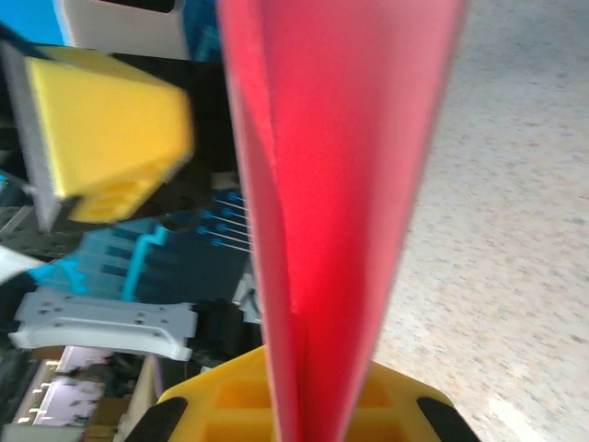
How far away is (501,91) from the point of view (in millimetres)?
317

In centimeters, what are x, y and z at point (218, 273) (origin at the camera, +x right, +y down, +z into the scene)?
(-17.7, 11.1, 82.8)

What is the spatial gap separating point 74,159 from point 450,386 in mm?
299

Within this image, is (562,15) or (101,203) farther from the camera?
(562,15)

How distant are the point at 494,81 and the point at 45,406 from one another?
18.136 feet

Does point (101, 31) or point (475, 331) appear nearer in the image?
point (101, 31)

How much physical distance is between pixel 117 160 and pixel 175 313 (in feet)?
1.36

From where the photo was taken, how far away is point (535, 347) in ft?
0.77

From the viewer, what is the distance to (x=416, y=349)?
0.32m

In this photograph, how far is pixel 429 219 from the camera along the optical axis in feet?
1.16

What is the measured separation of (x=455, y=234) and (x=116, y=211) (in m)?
0.28

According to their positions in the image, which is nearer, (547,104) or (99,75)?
(99,75)

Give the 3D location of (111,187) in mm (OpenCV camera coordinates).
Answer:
(-50, -10, 98)

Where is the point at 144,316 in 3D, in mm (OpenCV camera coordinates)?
(-191, 115, 452)

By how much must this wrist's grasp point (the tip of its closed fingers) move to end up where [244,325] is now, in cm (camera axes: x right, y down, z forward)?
(-7.4, 10.8, 41.6)

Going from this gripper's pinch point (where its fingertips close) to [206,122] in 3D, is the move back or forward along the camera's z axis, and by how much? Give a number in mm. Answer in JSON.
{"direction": "forward", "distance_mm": 81}

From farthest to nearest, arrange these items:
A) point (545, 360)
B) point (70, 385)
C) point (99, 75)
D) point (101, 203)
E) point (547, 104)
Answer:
point (70, 385)
point (547, 104)
point (545, 360)
point (101, 203)
point (99, 75)

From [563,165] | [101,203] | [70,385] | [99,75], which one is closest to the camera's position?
[99,75]

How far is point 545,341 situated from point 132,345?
0.43 meters

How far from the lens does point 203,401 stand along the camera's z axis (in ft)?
0.20

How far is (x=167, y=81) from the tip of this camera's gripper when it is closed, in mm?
132

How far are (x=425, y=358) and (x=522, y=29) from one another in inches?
11.92

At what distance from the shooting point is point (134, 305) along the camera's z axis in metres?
0.46

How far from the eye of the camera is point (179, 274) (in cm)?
80.2

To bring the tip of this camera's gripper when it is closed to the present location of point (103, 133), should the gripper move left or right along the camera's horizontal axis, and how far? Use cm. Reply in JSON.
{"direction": "left", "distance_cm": 4.9}

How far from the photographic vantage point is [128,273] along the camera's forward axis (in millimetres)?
765

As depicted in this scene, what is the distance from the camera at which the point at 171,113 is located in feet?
0.29
